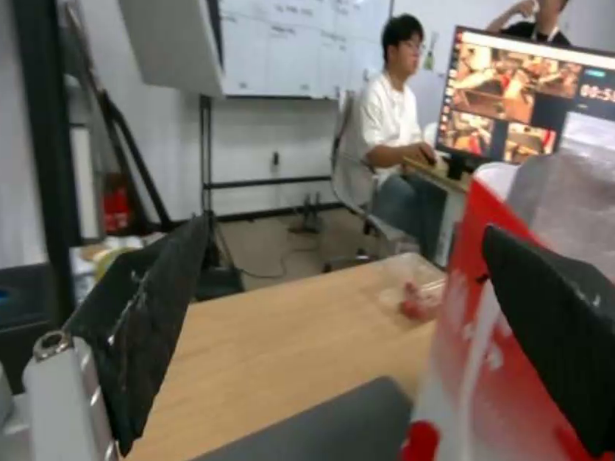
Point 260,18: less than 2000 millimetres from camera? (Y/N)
N
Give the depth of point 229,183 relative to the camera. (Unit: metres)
I'd say 2.955 metres.
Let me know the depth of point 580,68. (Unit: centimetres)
Somewhere near 128.2 centimetres.
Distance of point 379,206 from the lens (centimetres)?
Roughly 216.6 centimetres.
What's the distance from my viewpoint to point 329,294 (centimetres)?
It's roughly 75.0 centimetres from the lens.
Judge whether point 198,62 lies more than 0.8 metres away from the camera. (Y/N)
Y
